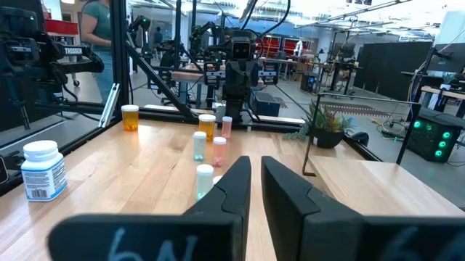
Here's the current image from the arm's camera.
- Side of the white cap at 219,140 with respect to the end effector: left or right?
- Left.
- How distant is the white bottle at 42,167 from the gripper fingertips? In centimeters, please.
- 36.7 cm.
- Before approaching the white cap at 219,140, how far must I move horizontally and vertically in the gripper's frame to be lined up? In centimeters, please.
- 4.0 cm to the left and 14.0 cm down.
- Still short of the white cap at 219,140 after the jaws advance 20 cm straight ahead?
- Yes.
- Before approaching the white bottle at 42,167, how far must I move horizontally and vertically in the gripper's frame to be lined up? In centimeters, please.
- 28.6 cm to the left and 11.4 cm down.
